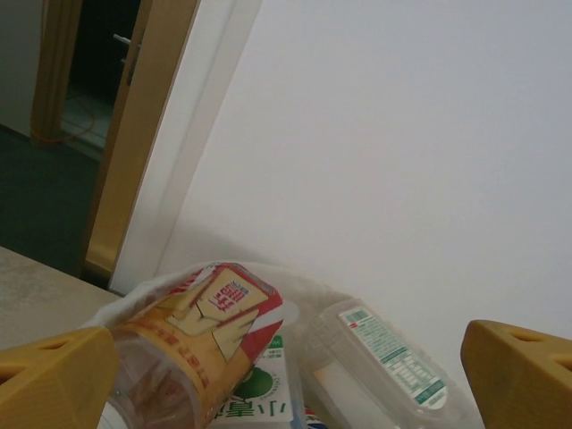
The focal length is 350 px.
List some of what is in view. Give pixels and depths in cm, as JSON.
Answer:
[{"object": "orange label", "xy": [210, 317], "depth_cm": 16.8}]

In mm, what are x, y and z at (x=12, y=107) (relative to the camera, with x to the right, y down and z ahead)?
(-1487, -577, 1901)

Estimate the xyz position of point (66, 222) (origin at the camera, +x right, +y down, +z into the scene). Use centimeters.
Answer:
(-101.7, 4.6, 162.7)

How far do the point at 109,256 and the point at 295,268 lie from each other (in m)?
0.29

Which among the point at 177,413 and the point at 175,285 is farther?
the point at 175,285

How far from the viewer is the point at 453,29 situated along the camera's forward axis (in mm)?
370

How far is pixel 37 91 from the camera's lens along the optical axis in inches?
73.16

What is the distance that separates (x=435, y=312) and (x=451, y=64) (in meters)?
0.34

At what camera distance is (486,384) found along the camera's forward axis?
0.270 ft

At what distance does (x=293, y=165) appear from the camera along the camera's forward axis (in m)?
0.45

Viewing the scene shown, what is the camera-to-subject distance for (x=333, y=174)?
44.9 cm

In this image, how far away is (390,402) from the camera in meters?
0.21

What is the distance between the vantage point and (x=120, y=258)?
0.55m

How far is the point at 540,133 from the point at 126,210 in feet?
1.77

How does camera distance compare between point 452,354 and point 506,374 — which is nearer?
point 506,374

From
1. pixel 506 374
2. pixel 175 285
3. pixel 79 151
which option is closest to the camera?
pixel 506 374

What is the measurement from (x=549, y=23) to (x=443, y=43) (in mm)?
104

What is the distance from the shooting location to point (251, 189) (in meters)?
0.47
